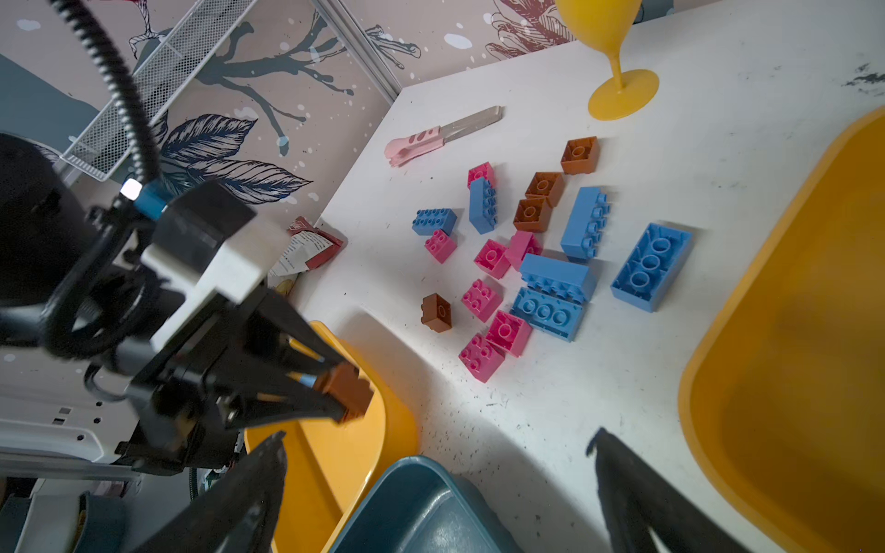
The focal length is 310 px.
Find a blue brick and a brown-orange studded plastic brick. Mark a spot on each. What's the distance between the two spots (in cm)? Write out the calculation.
Blue brick: pixel (646, 275), depth ~ 24.8 cm
Brown-orange studded plastic brick: pixel (582, 148), depth ~ 34.7 cm
Gap across the image ~ 13.2 cm
Depth gap = 34.7 - 24.8 = 9.9 cm
Total distance = sqrt(gap across the image**2 + depth gap**2) = sqrt(13.2**2 + 9.9**2) = 16.5 cm
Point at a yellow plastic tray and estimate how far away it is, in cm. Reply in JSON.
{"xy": [781, 390], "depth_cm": 19.0}
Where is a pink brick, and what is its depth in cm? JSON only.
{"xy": [480, 298], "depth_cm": 33.7}
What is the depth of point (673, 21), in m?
0.39
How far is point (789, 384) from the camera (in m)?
0.19
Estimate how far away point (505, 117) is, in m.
0.49
